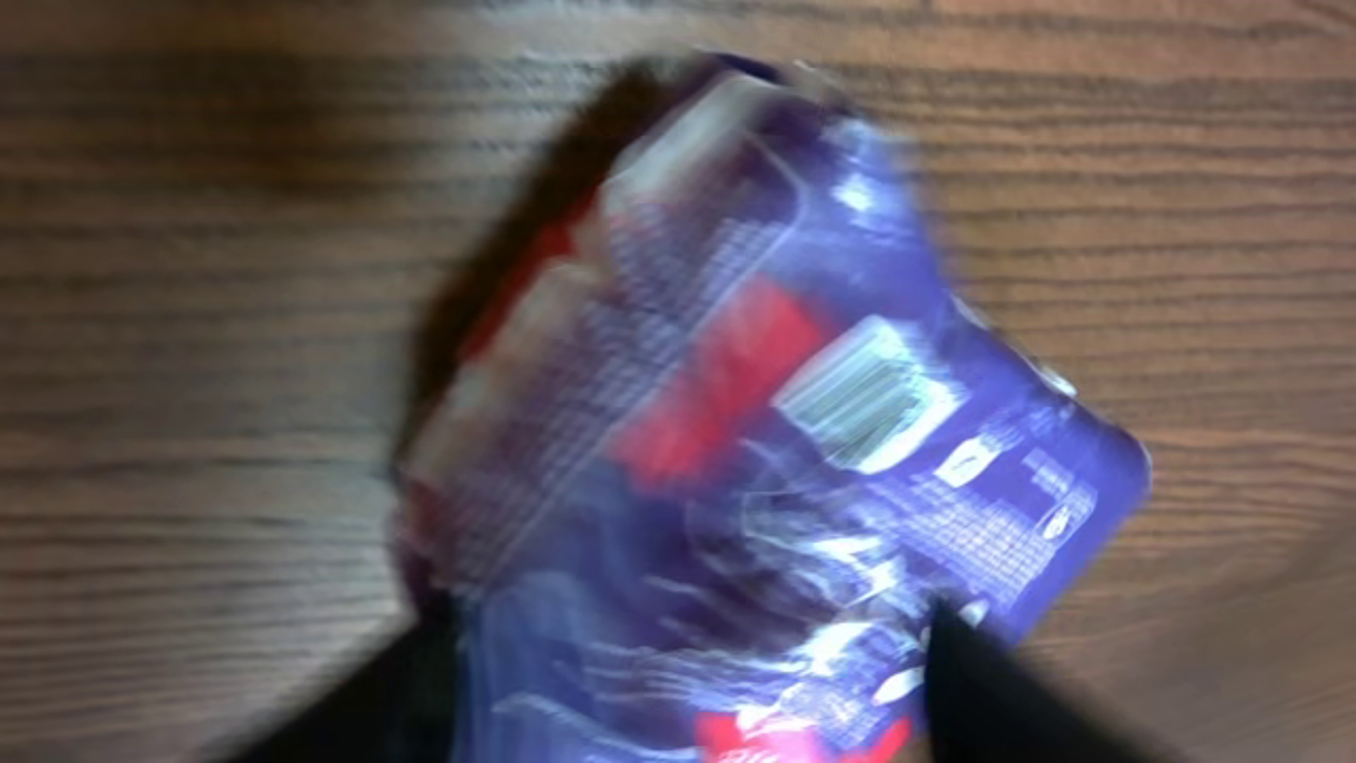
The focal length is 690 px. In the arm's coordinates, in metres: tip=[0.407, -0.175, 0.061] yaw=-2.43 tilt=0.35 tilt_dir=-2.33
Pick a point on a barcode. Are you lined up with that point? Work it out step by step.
Barcode: pixel (869, 399)
Where the gripper would land: (654, 588)
Gap right in the image ~ 0.033 m
Gap up in the image ~ 0.027 m
Image right, in the arm's axes = (cos(yaw), sin(yaw)) = (cos(-2.43), sin(-2.43)) = (-0.757, -0.653)
Image up, in the arm's axes = (-sin(yaw), cos(yaw)) = (0.653, -0.757)
Move = gap right * image right + gap up * image up = 0.033 * (-0.757, -0.653) + 0.027 * (0.653, -0.757) = (-0.007, -0.042) m
Goal = tip + move = (0.407, -0.175) + (-0.007, -0.042) = (0.400, -0.217) m
Length of the move = sqrt((-0.007)**2 + (-0.042)**2) = 0.043 m
Lined up (within 0.02 m)? 0.043 >= 0.02, so no
